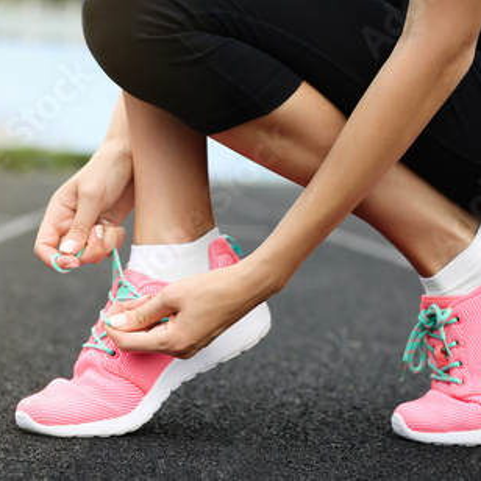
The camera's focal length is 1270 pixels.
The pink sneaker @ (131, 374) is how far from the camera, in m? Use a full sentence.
The distance from the camera to the pink sneaker @ (131, 374) is 1.125 m.
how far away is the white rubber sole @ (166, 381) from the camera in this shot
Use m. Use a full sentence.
The estimated depth of the white rubber sole @ (166, 381) from the camera is 1.138 m.
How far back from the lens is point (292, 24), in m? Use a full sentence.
Point (292, 24) appears at a camera distance of 1.089 m.
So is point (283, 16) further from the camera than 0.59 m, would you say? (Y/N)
Y
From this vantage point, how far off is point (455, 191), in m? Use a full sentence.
Point (455, 191) appears at a camera distance of 1.134 m.
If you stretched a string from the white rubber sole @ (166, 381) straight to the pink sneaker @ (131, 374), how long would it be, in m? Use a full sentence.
The vector from the white rubber sole @ (166, 381) to the pink sneaker @ (131, 374) has a length of 0.033 m.
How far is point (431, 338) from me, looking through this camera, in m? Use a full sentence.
From where the picture was taken, point (431, 338) is about 1.176 m away.
